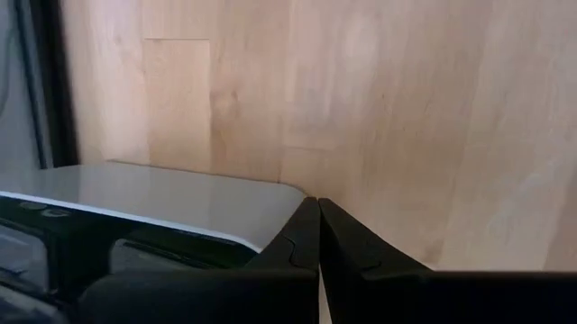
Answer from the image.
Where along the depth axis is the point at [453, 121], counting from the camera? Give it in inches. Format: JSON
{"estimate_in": 5.4}
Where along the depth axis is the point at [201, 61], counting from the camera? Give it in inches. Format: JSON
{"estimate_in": 6.6}
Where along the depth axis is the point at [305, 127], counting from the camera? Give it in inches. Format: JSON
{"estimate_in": 6.3}
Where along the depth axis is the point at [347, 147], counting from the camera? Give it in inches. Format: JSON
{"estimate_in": 6.1}
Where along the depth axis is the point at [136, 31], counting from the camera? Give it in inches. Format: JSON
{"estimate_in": 6.9}
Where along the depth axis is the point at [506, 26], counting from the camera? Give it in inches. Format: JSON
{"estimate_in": 4.9}
